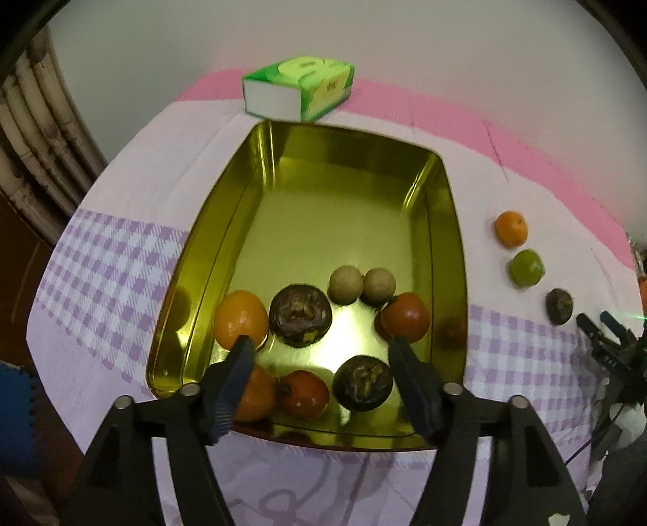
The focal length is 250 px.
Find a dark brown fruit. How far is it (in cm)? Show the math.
Position in the image: (299, 311)
Opposite edges: (269, 315), (332, 315)
Size in pixels = 332 − 269 = 63 px
Real size ≈ 3.9 cm
Depth = focal length × real size ÷ size in pixels = 250 × 3.9 ÷ 63 = 15.5 cm
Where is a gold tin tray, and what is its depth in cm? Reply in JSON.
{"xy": [306, 200], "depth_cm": 21.7}
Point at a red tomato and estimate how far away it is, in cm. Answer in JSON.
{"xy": [304, 395], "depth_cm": 12.9}
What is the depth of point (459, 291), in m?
0.143
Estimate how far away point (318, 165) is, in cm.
23.6
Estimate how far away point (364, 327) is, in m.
0.175
